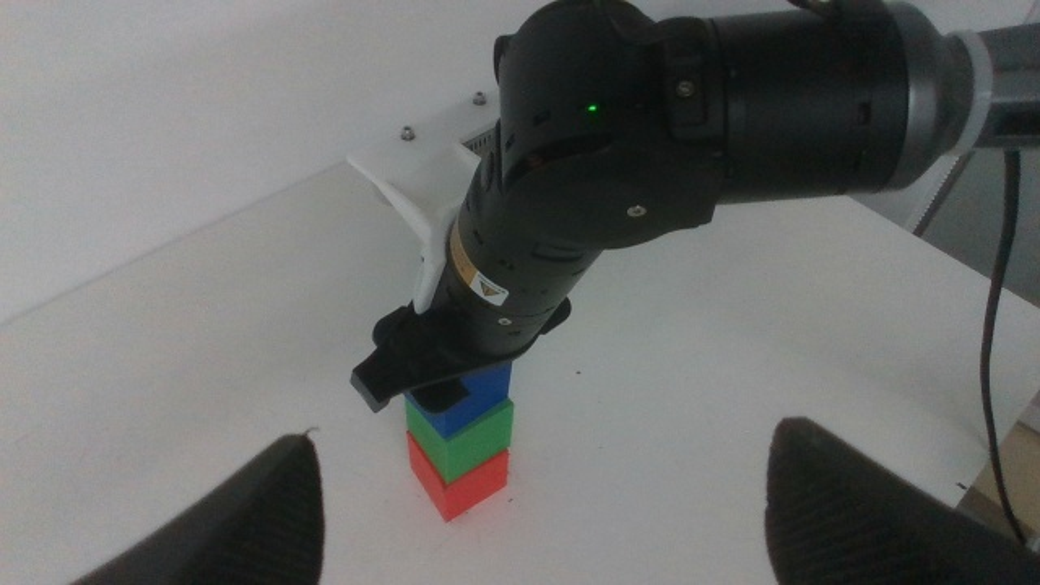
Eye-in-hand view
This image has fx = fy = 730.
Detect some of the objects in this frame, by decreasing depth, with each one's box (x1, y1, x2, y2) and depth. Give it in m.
1. red block: [408, 432, 509, 522]; 0.486 m
2. green block: [406, 398, 514, 484]; 0.446 m

